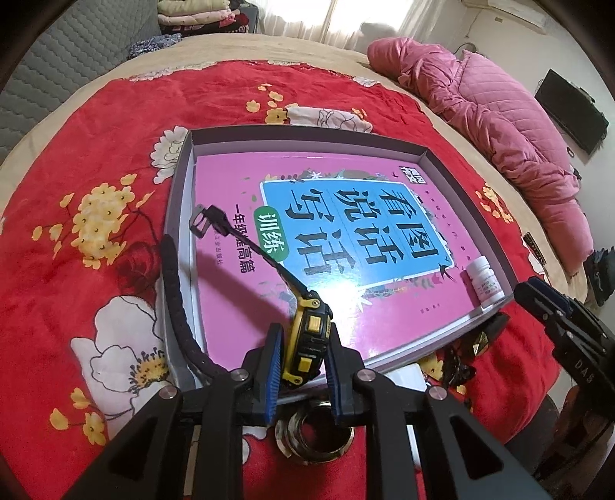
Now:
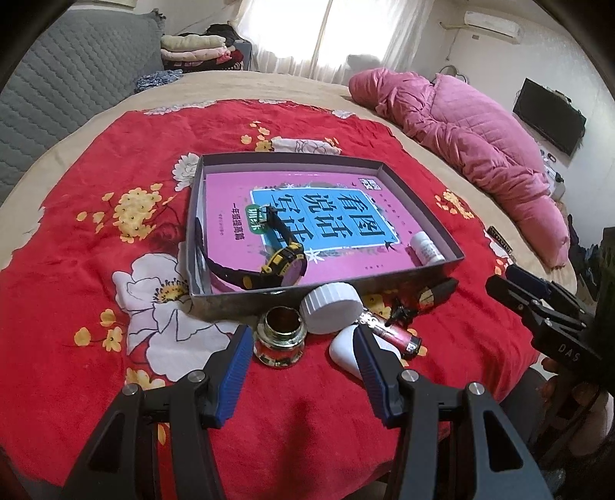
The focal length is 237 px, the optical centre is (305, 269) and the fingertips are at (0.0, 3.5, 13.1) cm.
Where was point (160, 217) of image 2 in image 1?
[130, 230]
